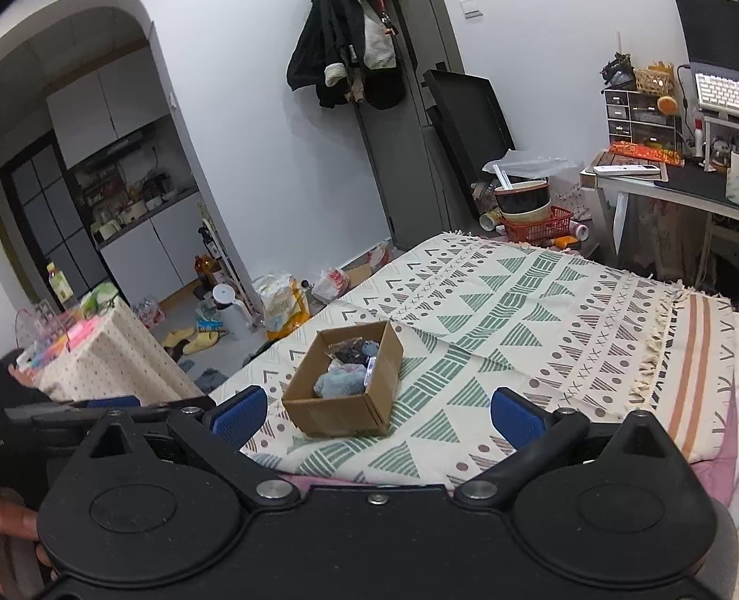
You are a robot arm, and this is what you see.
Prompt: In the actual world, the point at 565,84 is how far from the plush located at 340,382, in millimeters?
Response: 1153 millimeters

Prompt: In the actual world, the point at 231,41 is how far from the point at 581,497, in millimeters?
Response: 1857 millimeters

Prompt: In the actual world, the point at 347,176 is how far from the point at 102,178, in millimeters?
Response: 2219 millimeters

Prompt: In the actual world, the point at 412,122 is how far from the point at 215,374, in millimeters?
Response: 1568 millimeters

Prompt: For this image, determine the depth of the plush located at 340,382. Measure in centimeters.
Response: 57.8 centimeters

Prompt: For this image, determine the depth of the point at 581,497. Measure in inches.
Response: 1.8 inches

